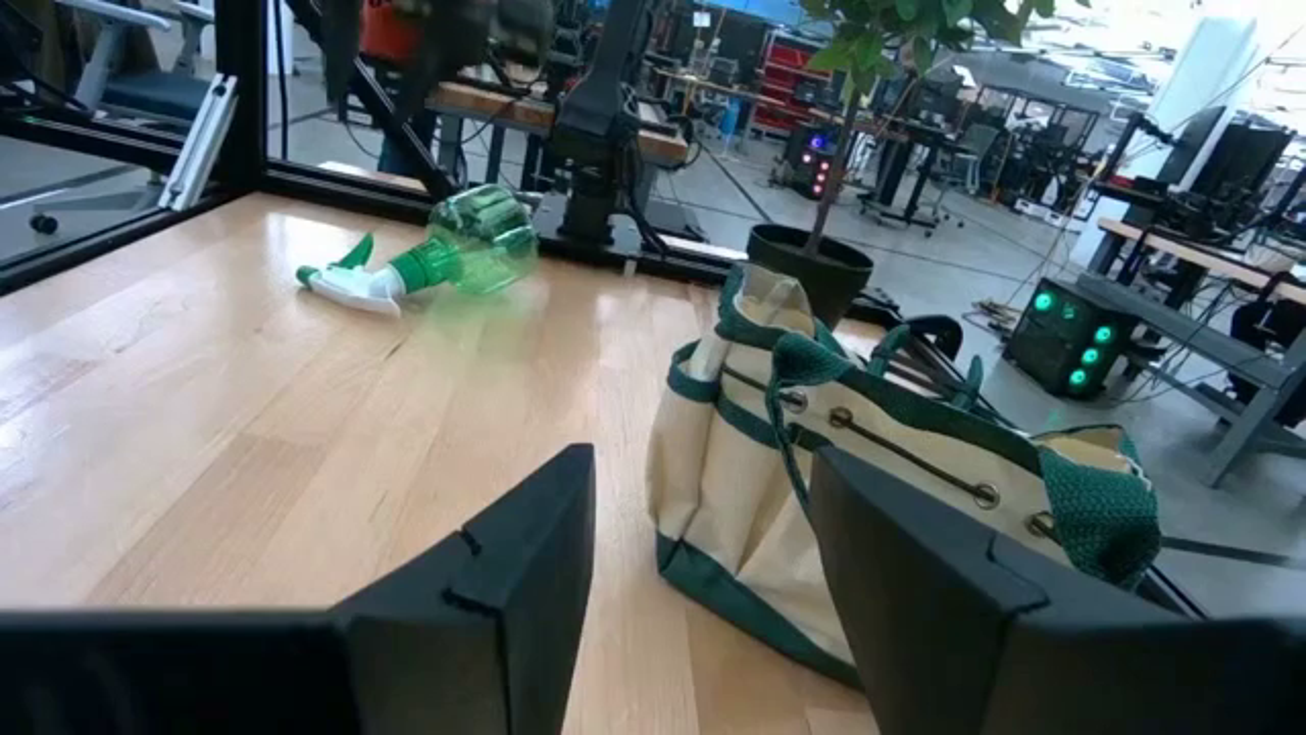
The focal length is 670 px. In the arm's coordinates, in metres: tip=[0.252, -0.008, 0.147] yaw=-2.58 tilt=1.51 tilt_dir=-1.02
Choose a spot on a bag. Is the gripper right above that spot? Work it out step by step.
Bag: at (919, 446)
Where the gripper would land: below the image
Offset right in the image: about 0.105 m
Offset up in the image: about 0.126 m
Image right, in the arm's axes = (cos(yaw), sin(yaw)) = (cos(-2.58), sin(-2.58)) = (-0.846, -0.533)
Image up, in the arm's axes = (-sin(yaw), cos(yaw)) = (0.533, -0.846)
Move = offset right * image right + offset up * image up = 0.105 * (-0.846, -0.533) + 0.126 * (0.533, -0.846) = (-0.022, -0.163) m
Goal = tip + move = (0.252, -0.008) + (-0.022, -0.163) = (0.230, -0.171) m
Length of the move = sqrt((-0.022)^2 + (-0.163)^2) = 0.164 m
Lined up (within 0.02 m)? 0.164 >= 0.02, so no
